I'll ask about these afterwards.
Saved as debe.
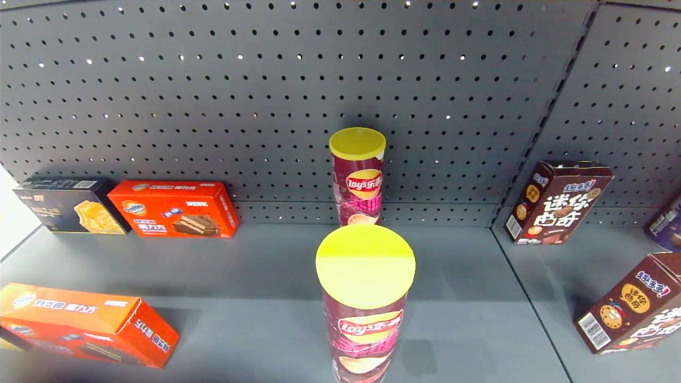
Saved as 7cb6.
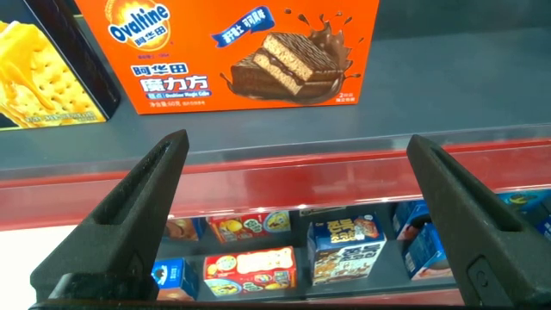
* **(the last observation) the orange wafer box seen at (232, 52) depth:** 18 centimetres
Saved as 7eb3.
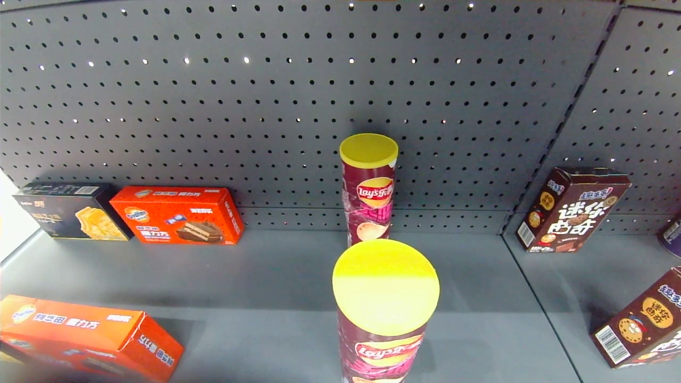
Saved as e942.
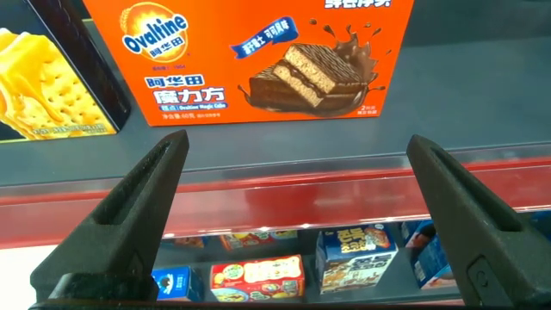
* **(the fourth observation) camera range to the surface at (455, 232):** 9 centimetres
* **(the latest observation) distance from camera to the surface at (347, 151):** 18 centimetres
